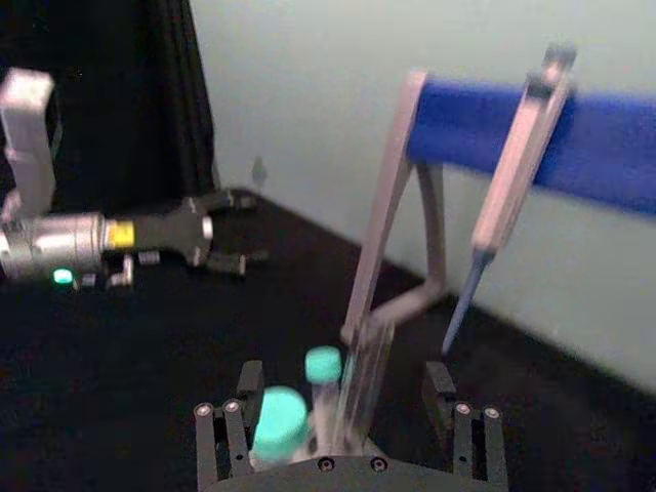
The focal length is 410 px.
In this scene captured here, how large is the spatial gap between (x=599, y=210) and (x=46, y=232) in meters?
0.500

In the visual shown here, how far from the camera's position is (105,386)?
38.7 centimetres

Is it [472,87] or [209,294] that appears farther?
[209,294]

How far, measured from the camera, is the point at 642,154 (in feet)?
0.796

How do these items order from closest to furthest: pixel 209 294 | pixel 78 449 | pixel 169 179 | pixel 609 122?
pixel 609 122 < pixel 78 449 < pixel 209 294 < pixel 169 179

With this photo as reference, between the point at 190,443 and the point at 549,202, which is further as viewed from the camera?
the point at 549,202

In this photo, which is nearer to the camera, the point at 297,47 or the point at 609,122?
the point at 609,122

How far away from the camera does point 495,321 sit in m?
0.480

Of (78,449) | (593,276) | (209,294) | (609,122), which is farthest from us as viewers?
(209,294)

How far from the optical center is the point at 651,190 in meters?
0.240

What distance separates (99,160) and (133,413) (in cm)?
71.5

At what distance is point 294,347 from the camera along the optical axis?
0.441 m

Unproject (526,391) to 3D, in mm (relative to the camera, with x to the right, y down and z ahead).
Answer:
(192, 139, 384)

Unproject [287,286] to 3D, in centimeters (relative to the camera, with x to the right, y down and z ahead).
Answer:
(-5.2, 5.5, 55.2)

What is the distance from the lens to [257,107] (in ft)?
2.599

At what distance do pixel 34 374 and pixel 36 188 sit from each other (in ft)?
0.696

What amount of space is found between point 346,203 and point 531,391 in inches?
15.41

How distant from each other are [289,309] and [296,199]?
32.8 centimetres

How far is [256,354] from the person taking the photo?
1.414 feet

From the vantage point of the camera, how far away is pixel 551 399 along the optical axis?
37.5 centimetres

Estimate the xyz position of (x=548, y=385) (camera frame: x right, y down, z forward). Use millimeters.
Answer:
(217, 136, 389)

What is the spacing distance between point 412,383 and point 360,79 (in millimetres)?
406

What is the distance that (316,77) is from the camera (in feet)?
2.079
